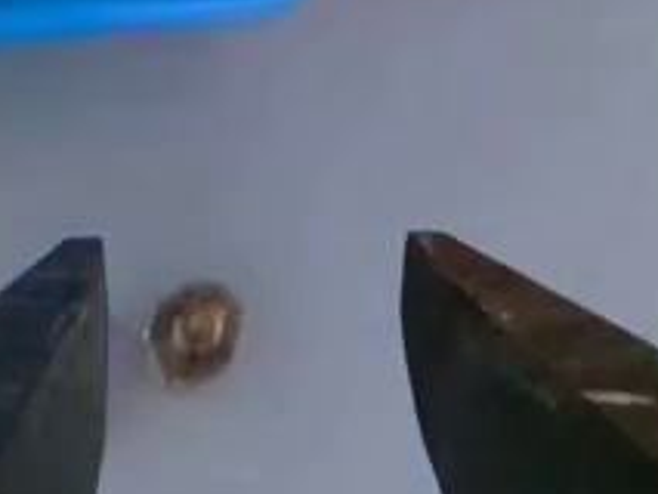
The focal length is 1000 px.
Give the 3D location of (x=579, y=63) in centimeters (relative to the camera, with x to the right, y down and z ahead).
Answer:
(5.2, -3.9, 22.0)

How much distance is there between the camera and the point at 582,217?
0.223 meters

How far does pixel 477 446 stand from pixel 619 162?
14.4cm

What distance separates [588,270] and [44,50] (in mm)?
122

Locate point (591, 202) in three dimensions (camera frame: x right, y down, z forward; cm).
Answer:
(5.4, -1.0, 22.4)

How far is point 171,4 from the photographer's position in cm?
14.3

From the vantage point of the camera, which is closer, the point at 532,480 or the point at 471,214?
the point at 532,480

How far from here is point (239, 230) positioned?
0.205 metres

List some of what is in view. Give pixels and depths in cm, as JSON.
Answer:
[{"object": "small dark trinket", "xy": [193, 331], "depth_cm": 19.4}]

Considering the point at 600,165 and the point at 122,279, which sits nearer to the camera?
the point at 122,279

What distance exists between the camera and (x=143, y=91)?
0.198 meters

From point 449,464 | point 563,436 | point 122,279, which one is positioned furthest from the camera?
point 122,279

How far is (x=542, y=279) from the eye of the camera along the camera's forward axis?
222mm

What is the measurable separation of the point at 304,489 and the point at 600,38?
0.369ft

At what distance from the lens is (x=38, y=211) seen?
0.639ft

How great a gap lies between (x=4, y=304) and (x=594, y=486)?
4.8 centimetres

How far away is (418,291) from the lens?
0.106 m

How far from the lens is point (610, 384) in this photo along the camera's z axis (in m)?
0.077
